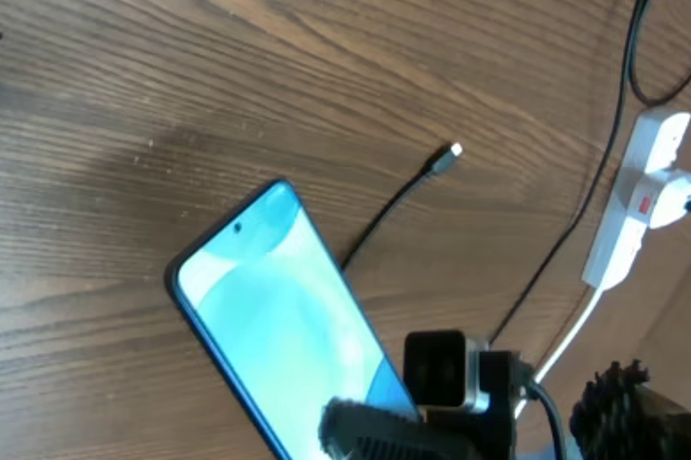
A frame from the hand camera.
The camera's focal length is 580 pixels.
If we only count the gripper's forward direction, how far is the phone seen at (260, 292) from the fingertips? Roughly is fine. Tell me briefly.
12 centimetres from the fingertips.

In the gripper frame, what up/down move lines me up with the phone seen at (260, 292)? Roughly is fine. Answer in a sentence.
The gripper should go 6 centimetres down.

